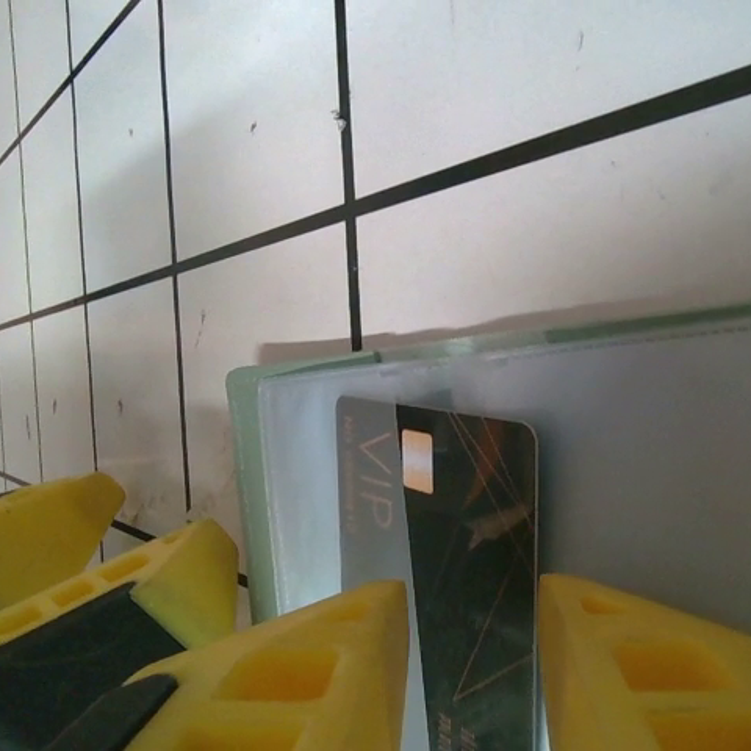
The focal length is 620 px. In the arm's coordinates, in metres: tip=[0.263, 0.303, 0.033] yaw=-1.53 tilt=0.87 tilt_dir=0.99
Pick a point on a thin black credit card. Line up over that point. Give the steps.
Thin black credit card: at (452, 476)
Where the gripper would land: (523, 589)
Gap right in the image ~ -0.014 m
Gap up in the image ~ 0.018 m
Image right, in the arm's axes = (cos(yaw), sin(yaw)) = (cos(-1.53), sin(-1.53)) = (0.041, -0.999)
Image up, in the arm's axes = (-sin(yaw), cos(yaw)) = (0.999, 0.041)
Move = gap right * image right + gap up * image up = -0.014 * (0.041, -0.999) + 0.018 * (0.999, 0.041) = (0.017, 0.015) m
Target = tip + move = (0.263, 0.303) + (0.017, 0.015) = (0.280, 0.318) m
Length of the move = sqrt(0.017**2 + 0.015**2) = 0.023 m
Lined up already (within 0.02 m)? 0.023 >= 0.02, so no
